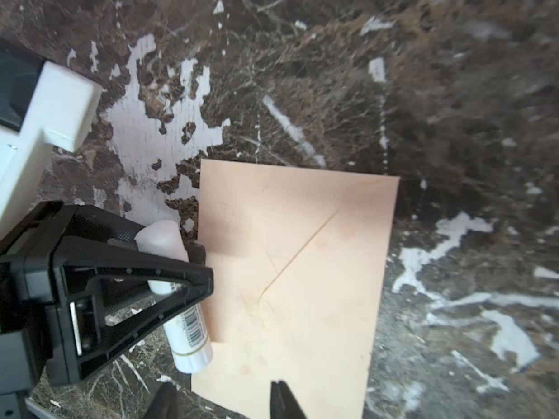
<question>Now determine: the barcoded glue stick @ (191, 334) or the spot at pixel (403, 24), which is farther from the camera?</question>
<answer>the barcoded glue stick @ (191, 334)</answer>
<question>Checking: how far is the envelope @ (297, 278) from my camera right now?</question>
<answer>184 millimeters</answer>
<question>I'd like the distance from the camera to the spot at pixel (324, 245).</question>
<answer>177 millimeters</answer>
<question>Range to the spot at pixel (231, 102)?</question>
<answer>179 millimeters</answer>
